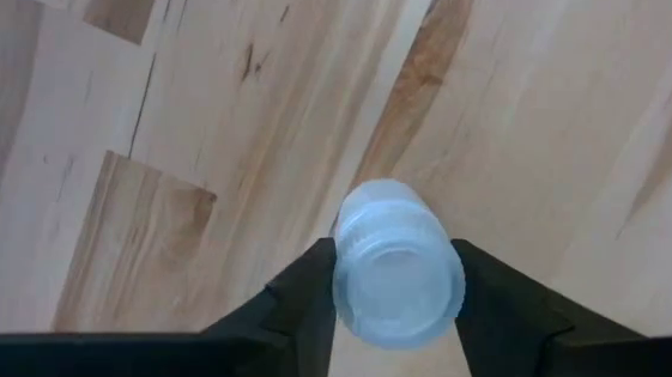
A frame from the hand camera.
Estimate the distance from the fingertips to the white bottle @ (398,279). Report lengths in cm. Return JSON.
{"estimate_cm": 2.0}
